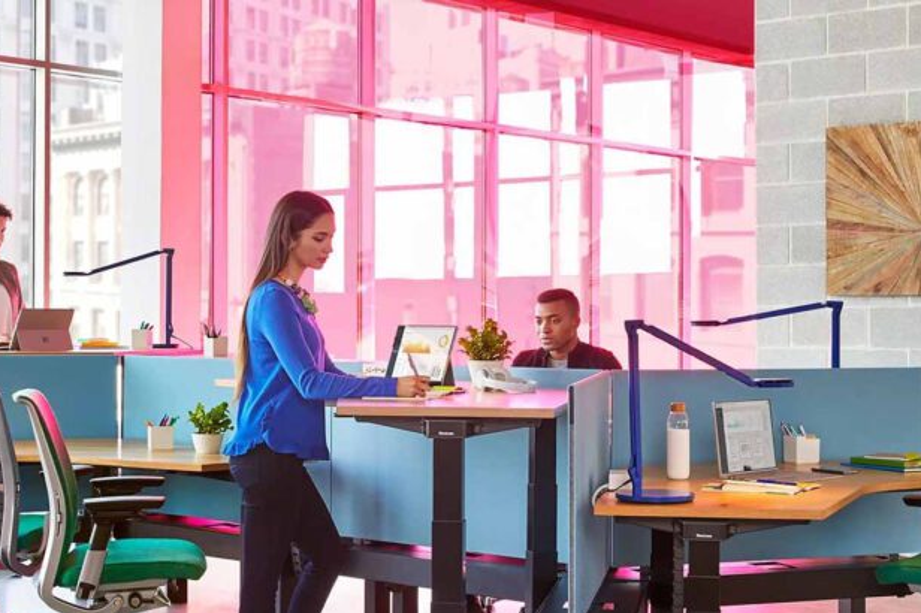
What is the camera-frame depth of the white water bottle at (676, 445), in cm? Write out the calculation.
Edge pixels: (678, 401), (678, 480)
Physical size across the view ≈ 23.1 cm
Size in pixels = 480 - 401 = 79 px
Focal length ≈ 1600 px
Depth = focal length × physical size / size in pixels = 1600 × 23.1 / 79 = 467.8 cm
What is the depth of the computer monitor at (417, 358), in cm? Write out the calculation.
Edge pixels: (390, 355), (452, 355)
Physical size across the view ≈ 18.4 cm
Size in pixels = 452 - 390 = 62 px
Depth = focal length × physical size / size in pixels = 1600 × 18.4 / 62 = 474.8 cm
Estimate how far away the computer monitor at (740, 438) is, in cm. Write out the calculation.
Edge pixels: (742, 400), (741, 475)
Physical size across the view ≈ 23.3 cm
Size in pixels = √((742 - 741)² + (475 - 400)²) = 75 px
Depth = focal length × physical size / size in pixels = 1600 × 23.3 / 75 = 497.1 cm
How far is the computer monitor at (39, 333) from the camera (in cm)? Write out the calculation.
Edge pixels: (12, 339), (72, 339)
Physical size across the view ≈ 24.7 cm
Size in pixels = 72 - 12 = 60 px
Depth = focal length × physical size / size in pixels = 1600 × 24.7 / 60 = 658.7 cm
